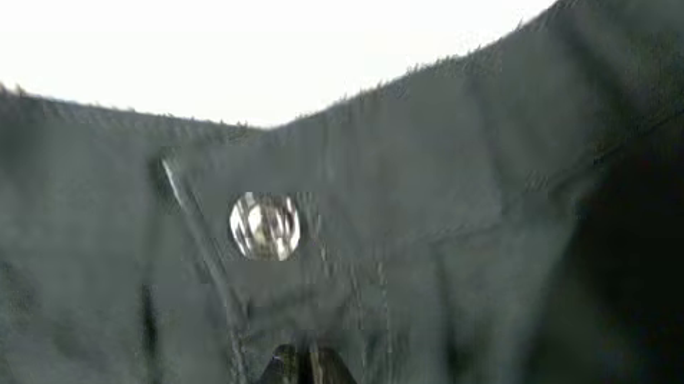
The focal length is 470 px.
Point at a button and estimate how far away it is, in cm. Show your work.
Location: (264, 224)
Edges: (228, 224), (299, 229)
Apparent size = sqrt((299 - 228)^2 + (229 - 224)^2) = 71 px
Real size ≈ 1.8 cm
Distance from the camera = focal length * real size / apparent size = 470 * 1.8 / 71 = 11.9 cm
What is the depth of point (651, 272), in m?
0.124
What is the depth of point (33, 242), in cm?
11.7
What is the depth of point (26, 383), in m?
0.117
